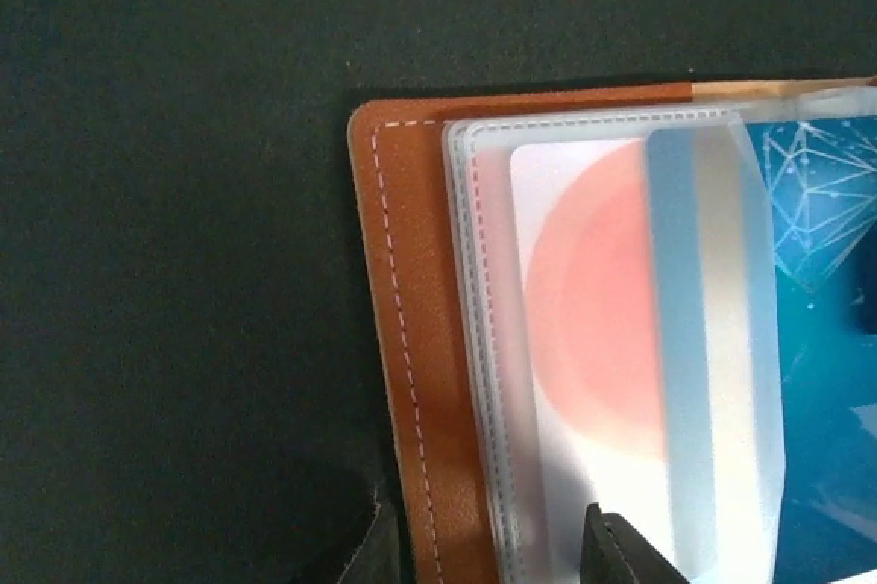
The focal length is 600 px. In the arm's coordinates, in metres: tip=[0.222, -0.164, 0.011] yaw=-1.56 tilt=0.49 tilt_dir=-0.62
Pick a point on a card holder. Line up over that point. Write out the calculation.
Card holder: at (418, 423)
Where the gripper would land: (488, 539)
Error right in the image ≈ -0.011 m
Error up in the image ≈ 0.019 m
Image right, in the arm's axes = (cos(yaw), sin(yaw)) = (cos(-1.56), sin(-1.56)) = (0.011, -1.000)
Image up, in the arm's axes = (-sin(yaw), cos(yaw)) = (1.000, 0.011)
Move = error right * image right + error up * image up = -0.011 * (0.011, -1.000) + 0.019 * (1.000, 0.011) = (0.019, 0.011) m
Goal = tip + move = (0.222, -0.164) + (0.019, 0.011) = (0.241, -0.153) m
Distance to move = sqrt(0.019^2 + 0.011^2) = 0.022 m
Lined up before the move (within 0.02 m)? 0.022 >= 0.02, so no
